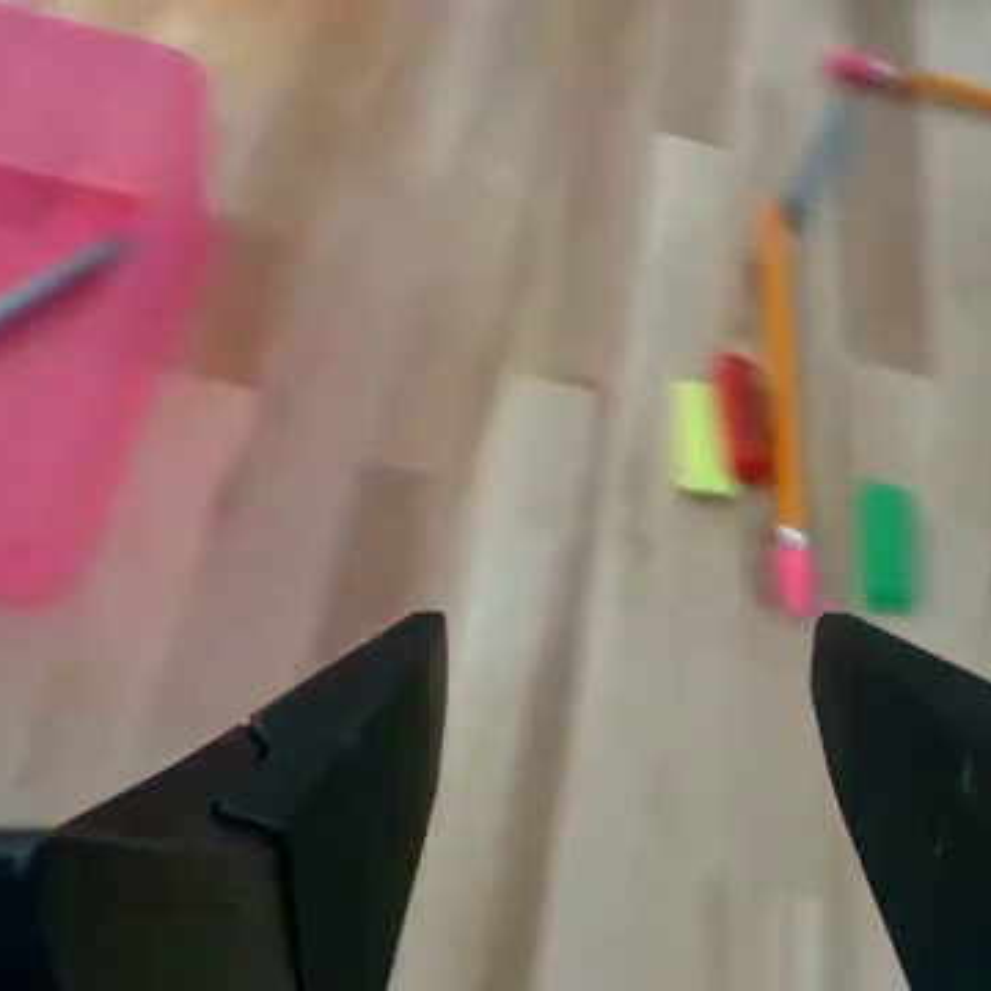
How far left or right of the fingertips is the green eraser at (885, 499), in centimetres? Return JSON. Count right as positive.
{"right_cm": 11.2}
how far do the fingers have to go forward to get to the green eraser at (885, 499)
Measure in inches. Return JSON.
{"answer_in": 8.9}
